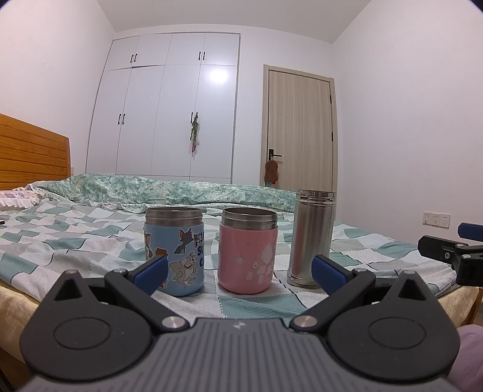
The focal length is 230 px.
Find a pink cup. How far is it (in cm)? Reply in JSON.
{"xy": [247, 249], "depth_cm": 28.0}
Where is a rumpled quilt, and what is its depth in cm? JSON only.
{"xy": [181, 193], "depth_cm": 117.4}
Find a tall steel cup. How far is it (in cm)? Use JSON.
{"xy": [312, 236], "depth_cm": 31.6}
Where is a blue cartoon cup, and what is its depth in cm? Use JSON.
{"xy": [174, 250], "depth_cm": 25.9}
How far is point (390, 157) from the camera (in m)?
1.609
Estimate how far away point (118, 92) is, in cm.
215.4
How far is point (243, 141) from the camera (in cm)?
234.4
